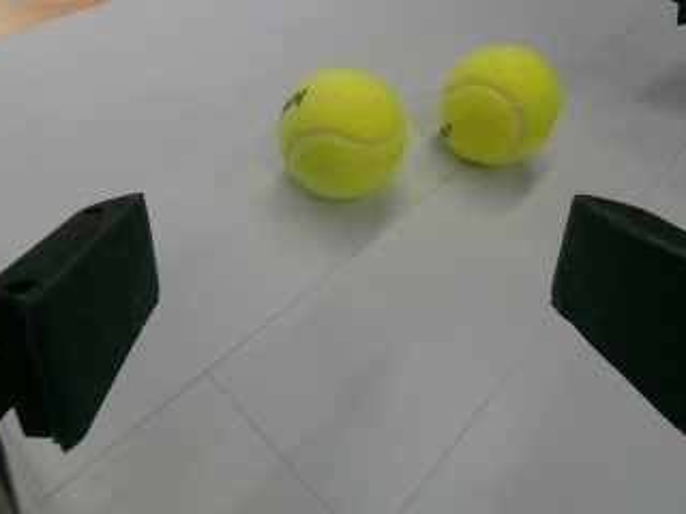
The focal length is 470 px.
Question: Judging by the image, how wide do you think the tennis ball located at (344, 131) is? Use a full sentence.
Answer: The real-world width of the tennis ball located at (344, 131) is close to 6.2cm.

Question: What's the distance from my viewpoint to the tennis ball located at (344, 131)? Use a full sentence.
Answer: The distance between the lens and the tennis ball located at (344, 131) is 21.2cm.

